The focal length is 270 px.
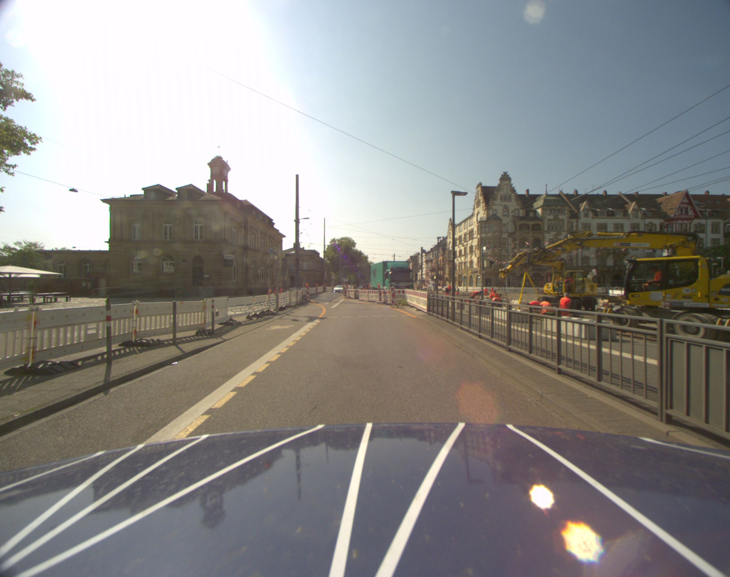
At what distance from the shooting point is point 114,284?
29.8 m

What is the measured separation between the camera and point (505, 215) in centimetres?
5763

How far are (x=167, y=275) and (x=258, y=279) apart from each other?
10.4 m

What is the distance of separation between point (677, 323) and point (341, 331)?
1206cm

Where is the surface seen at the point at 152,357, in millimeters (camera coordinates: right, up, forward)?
(-4921, -1597, 6415)

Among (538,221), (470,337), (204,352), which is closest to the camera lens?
(204,352)

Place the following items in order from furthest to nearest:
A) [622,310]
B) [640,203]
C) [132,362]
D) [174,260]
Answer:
[640,203]
[174,260]
[622,310]
[132,362]

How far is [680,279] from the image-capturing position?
987 cm

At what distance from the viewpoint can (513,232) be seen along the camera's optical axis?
57.1m

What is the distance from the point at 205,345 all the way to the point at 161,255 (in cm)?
2839

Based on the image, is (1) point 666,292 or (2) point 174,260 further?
(2) point 174,260

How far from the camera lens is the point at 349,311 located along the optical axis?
16.2m

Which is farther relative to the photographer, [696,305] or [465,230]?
[465,230]

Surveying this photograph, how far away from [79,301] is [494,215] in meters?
63.7

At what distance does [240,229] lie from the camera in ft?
111

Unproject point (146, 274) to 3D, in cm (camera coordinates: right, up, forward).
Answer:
(-2349, 154, 2970)

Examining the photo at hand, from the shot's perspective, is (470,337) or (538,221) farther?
(538,221)

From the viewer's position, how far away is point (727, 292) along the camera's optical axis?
8897 millimetres

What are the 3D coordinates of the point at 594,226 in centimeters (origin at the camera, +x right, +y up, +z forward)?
(4903, 1328, 5713)

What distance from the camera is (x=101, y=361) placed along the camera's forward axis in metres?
5.22

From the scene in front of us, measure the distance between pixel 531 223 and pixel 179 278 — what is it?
61.2m

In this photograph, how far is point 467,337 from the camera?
768cm

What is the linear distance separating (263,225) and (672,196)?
273ft
